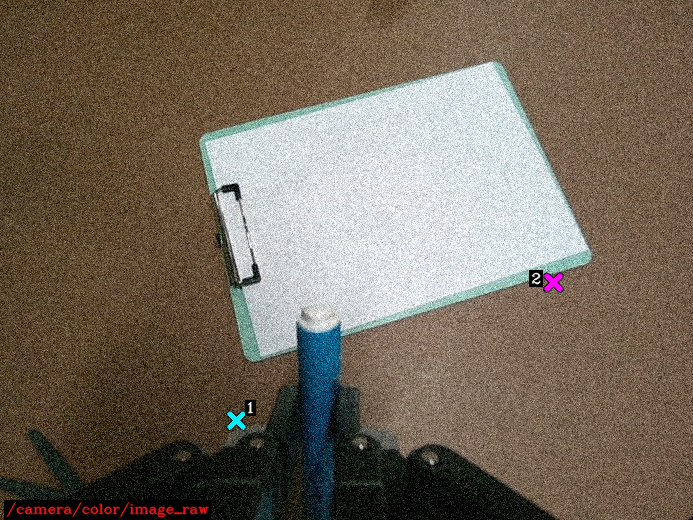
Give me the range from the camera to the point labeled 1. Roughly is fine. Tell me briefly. Looks like 33 cm.
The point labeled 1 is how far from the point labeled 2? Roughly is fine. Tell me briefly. About 29 cm apart.
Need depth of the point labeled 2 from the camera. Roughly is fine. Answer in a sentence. Its depth is about 36 cm.
